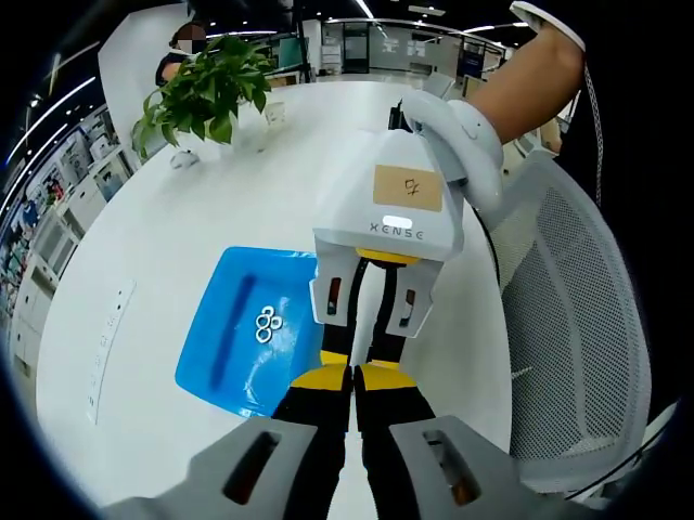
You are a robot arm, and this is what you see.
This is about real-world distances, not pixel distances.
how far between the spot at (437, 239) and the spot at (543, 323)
0.283 m
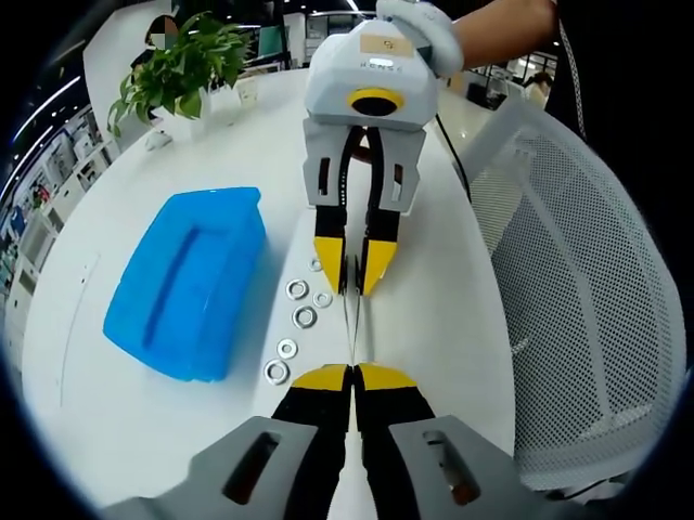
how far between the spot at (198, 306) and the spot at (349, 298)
0.137 m
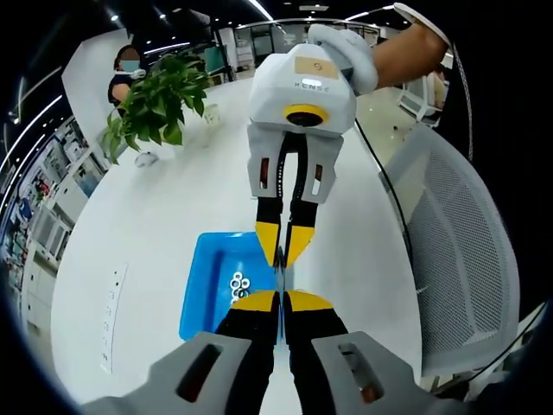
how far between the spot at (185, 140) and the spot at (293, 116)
0.664 m
